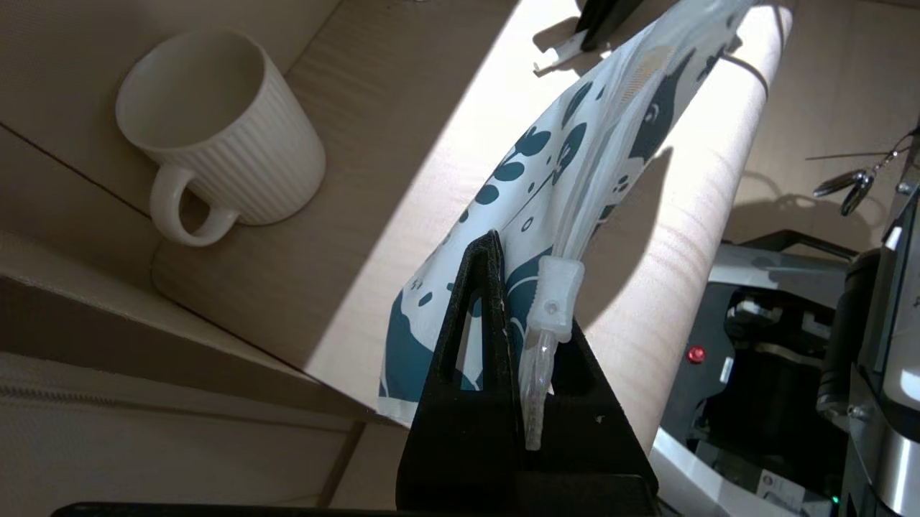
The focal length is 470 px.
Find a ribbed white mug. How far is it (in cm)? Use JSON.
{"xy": [209, 112], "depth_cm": 30.5}
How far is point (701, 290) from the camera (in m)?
0.30
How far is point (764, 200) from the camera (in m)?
1.04
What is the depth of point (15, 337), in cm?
11.4
